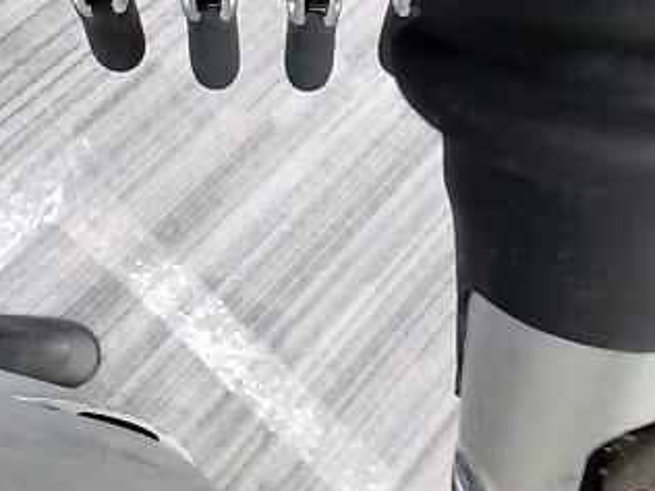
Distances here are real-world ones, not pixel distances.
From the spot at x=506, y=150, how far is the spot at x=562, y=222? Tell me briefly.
About 1.1 centimeters.

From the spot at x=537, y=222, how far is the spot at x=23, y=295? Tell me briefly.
About 54.1 centimeters.

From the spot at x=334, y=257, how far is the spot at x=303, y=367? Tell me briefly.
About 11.6 centimeters.

